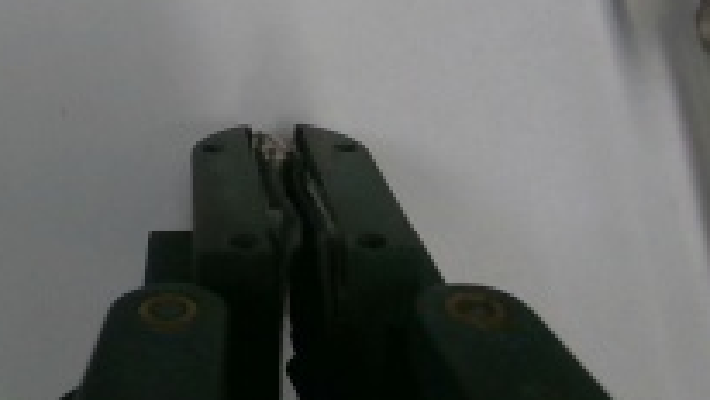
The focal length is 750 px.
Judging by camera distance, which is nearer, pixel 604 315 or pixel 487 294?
pixel 487 294

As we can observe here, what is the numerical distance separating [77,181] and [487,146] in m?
0.061

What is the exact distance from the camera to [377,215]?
8.0 centimetres

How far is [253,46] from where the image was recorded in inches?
4.23

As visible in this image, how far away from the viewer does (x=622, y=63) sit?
0.380 ft

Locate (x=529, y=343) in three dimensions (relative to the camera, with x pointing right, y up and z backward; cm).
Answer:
(1.4, -1.2, -6.9)

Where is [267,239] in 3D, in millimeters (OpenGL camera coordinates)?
(-9, -4, -76)

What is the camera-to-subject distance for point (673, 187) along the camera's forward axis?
120 mm

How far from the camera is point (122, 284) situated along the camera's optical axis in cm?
11.0

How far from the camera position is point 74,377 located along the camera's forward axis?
0.364 feet

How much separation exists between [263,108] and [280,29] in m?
0.012

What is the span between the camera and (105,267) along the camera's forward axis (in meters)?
0.109

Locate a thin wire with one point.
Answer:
(274, 156)

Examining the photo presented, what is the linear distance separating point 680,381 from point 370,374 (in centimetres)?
6.7

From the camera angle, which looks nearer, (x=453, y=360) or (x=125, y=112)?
(x=453, y=360)

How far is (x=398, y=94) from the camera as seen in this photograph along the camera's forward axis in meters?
0.112

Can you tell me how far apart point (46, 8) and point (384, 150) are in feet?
0.177
